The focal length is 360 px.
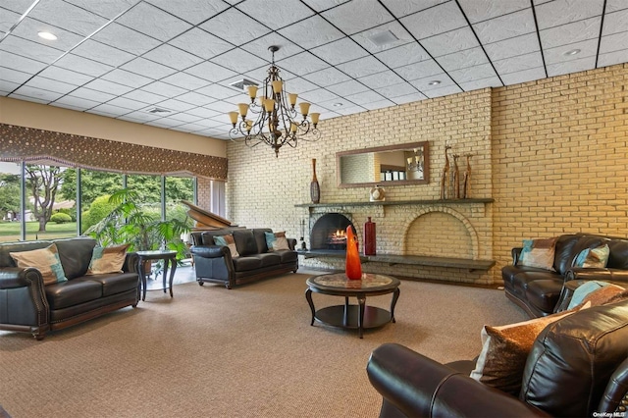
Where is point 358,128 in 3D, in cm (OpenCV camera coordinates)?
(88, -159, 716)

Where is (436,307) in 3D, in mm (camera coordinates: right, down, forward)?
(1517, 1224, 4520)

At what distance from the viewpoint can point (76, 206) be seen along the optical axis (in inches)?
266

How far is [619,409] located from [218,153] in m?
8.94

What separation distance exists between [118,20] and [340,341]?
373cm

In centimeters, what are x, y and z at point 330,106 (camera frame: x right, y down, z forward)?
(29, -186, 661)

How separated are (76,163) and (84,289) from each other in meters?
3.45

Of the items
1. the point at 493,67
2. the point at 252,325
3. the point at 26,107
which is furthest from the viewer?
the point at 26,107

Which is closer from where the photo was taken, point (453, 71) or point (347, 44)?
point (347, 44)

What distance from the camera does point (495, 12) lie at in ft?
11.5

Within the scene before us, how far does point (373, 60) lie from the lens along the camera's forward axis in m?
4.60

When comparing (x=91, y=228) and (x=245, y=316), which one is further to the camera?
(x=91, y=228)

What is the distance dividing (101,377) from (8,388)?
23.6 inches

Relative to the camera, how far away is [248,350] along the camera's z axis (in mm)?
3232

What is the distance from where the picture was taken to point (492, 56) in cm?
454

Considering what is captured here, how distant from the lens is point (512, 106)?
571 centimetres

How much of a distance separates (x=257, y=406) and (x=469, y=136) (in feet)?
17.3

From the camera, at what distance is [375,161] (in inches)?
274

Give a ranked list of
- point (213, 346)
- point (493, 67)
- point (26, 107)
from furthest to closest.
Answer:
point (26, 107) → point (493, 67) → point (213, 346)

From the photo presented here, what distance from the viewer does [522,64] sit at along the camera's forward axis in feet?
15.8

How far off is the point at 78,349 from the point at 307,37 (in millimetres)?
3806

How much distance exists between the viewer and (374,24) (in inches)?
145

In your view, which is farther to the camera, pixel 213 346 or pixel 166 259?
pixel 166 259
